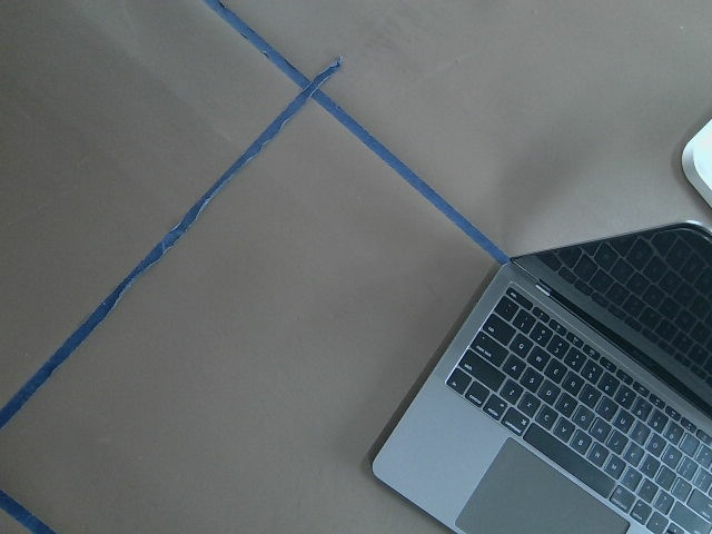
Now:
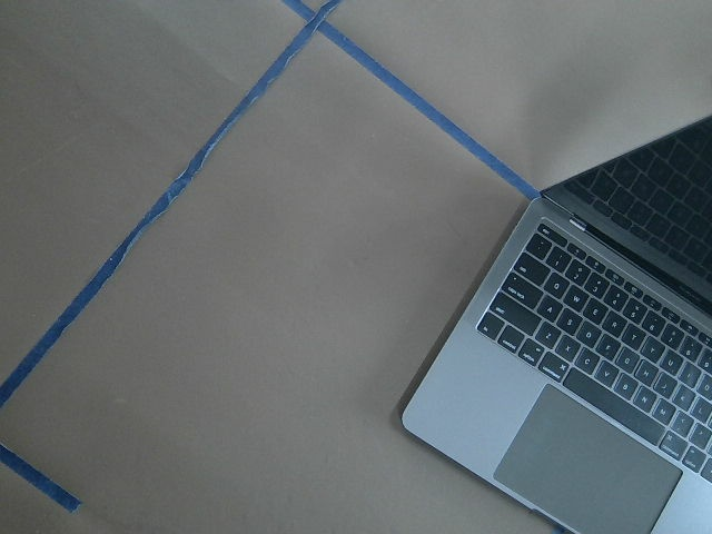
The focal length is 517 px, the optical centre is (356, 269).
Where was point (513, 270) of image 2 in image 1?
[482, 330]
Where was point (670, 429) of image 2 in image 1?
[620, 484]
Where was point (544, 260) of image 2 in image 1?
[511, 322]
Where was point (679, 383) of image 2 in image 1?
[630, 440]
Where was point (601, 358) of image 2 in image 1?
[559, 415]
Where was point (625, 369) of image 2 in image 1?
[581, 426]
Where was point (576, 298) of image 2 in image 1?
[539, 358]
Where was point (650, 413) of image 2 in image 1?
[602, 467]
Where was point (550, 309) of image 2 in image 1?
[514, 368]
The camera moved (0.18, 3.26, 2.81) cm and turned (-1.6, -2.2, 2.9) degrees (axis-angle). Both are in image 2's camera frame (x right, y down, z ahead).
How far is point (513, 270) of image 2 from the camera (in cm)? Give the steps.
Same point in image 1: (482, 330)
Lens distortion: small
Corrected for the turn = (482, 330) rotated by (1.6, 2.2, -2.9) degrees = (505, 309)
Parallax in y = 309 - 270 = 39 px
Pixels from centre = 309 - 269 = 40 px
Depth = (focal length · move down - pixels from centre · move ahead) / parallax = (517 · 3.26 - 40 · 2.81) / 39 = (1685.42 - 112.4) / 39 = 1573.02 / 39 = 40.3 cm
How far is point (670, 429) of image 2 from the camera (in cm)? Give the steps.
Same point in image 1: (620, 484)
Lens distortion: small
Corrected for the turn = (620, 484) rotated by (1.6, 2.2, -2.9) degrees = (653, 457)
Parallax in y = 457 - 429 = 28 px
Pixels from centre = 457 - 269 = 188 px
Depth = (focal length · move down - pixels from centre · move ahead) / parallax = (517 · 3.26 - 188 · 2.81) / 28 = (1685.42 - 528.28) / 28 = 1157.14 / 28 = 41.3 cm
